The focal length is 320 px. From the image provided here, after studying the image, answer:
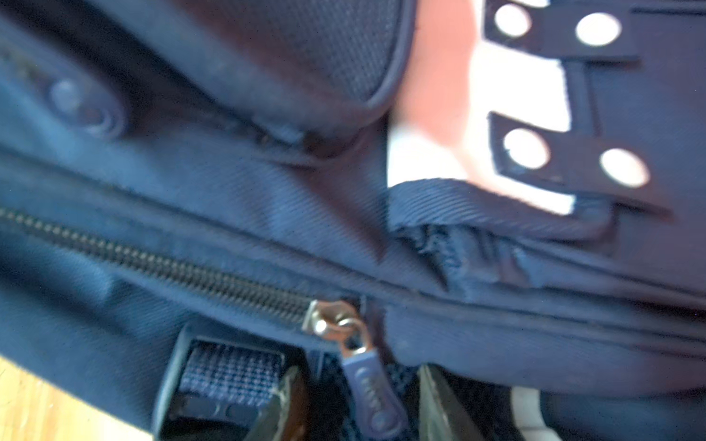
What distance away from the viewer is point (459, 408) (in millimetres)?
77

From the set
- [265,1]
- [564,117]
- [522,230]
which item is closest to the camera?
[265,1]

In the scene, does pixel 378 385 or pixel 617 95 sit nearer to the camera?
pixel 378 385

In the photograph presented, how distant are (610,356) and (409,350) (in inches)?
2.48

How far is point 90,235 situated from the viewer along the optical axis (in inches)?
2.56

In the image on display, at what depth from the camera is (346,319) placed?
8.0 cm

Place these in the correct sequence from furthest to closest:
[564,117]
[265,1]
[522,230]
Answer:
[564,117]
[522,230]
[265,1]

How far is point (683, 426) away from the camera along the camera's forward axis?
0.332 ft

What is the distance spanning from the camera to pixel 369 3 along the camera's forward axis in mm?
77

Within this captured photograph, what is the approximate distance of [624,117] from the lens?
0.11 m

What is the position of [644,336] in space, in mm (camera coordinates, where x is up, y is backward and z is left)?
(-33, -96, -88)

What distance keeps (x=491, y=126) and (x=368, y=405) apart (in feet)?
0.27

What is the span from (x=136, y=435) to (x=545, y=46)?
0.870 feet

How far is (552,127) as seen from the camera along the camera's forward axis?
10.5 centimetres

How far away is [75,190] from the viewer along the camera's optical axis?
0.06 meters

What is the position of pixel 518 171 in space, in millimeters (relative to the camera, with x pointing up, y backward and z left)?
(14, -91, -49)

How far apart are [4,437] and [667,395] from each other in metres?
0.32

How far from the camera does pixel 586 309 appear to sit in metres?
0.09

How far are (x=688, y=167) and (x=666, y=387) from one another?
6.8 centimetres

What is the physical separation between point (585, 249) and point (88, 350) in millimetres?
137

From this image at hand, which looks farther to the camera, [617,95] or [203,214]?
[617,95]

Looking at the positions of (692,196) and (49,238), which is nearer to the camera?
(49,238)

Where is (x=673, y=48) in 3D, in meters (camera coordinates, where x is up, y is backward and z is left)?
(0.065, -0.121, -0.130)
